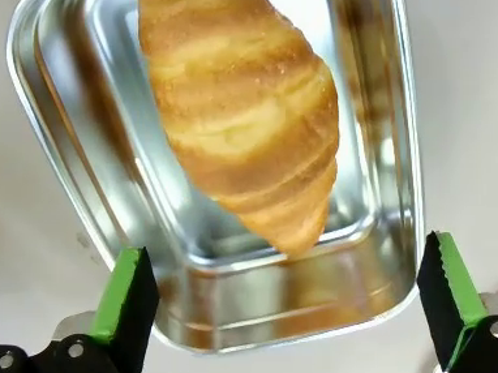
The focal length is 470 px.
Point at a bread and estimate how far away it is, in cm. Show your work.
Pixel: (247, 102)
Opposite edges: (163, 124), (332, 78)
Size in the image = √((332 - 163)² + (124 - 78)²) = 175 px
Physical size ≈ 6.4 cm
Depth = focal length · physical size / size in the image = 470 · 6.4 / 175 = 17.2 cm
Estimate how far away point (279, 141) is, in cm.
16.8
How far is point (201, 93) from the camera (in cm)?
16.0
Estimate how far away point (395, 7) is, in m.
0.140
